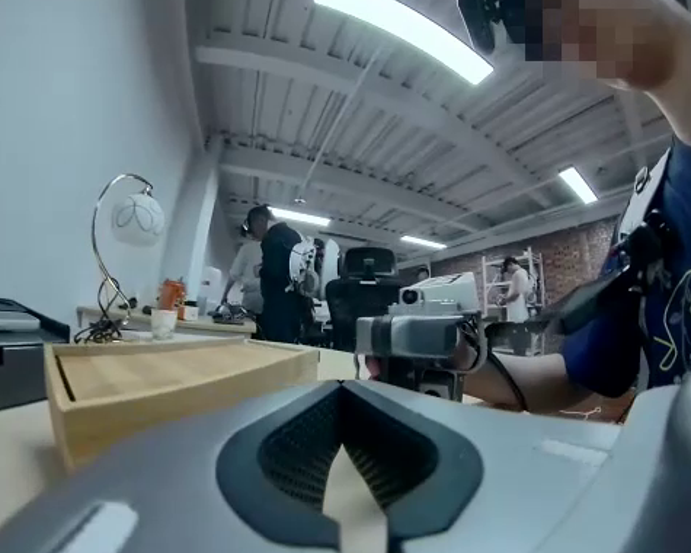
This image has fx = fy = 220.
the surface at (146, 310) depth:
0.92 m
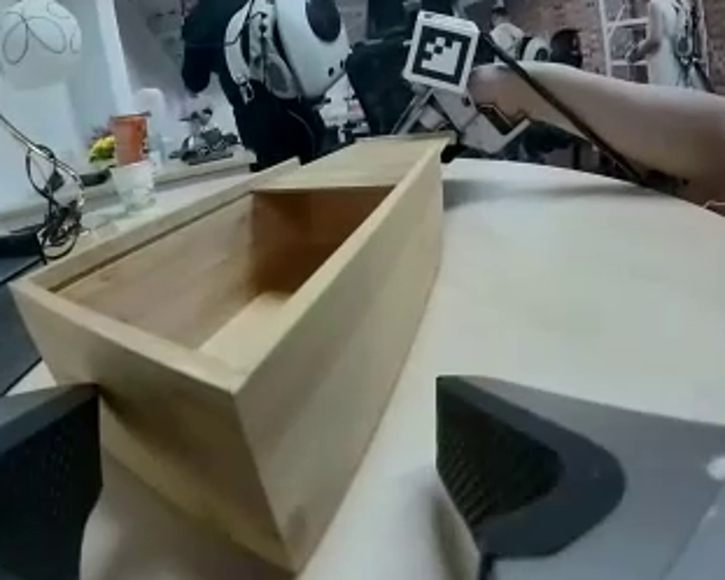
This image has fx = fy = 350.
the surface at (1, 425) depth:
0.04 m
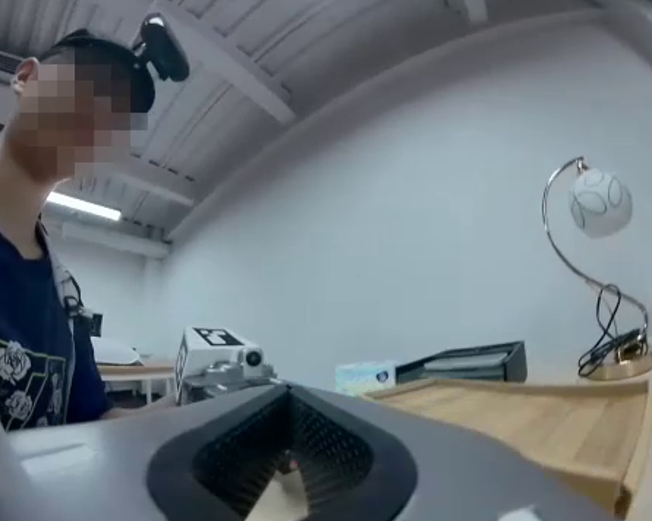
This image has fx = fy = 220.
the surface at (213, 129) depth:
1.81 m
